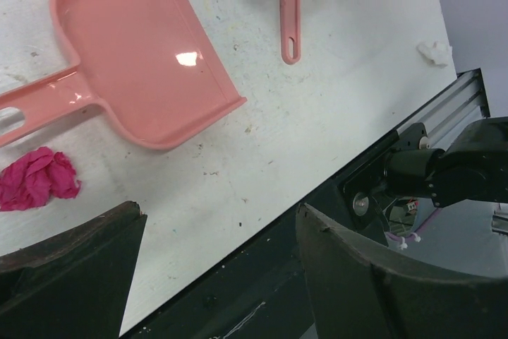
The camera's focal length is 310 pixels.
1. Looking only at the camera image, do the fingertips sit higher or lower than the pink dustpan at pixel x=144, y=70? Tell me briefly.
In the camera image, the fingertips appear lower than the pink dustpan at pixel x=144, y=70.
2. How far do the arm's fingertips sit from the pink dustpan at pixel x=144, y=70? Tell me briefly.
16 cm away.
